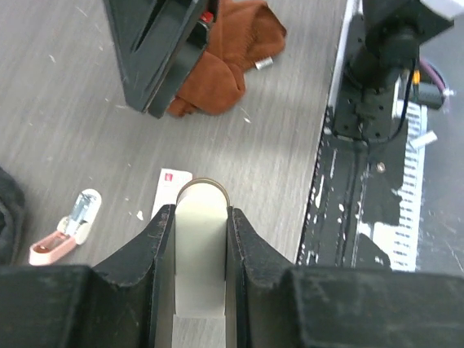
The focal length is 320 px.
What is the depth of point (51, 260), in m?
0.321
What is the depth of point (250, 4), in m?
0.421
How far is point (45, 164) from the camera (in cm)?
41.3
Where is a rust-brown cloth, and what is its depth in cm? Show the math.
Pixel: (247, 33)
Endpoints: (210, 113), (262, 0)
Size in the image = sqrt((262 - 210)^2 + (113 - 0)^2) = 124 px
True size ≈ 16.7 cm
Distance from the camera = focal length * true size / size in the image = 320 * 16.7 / 124 = 43.1 cm
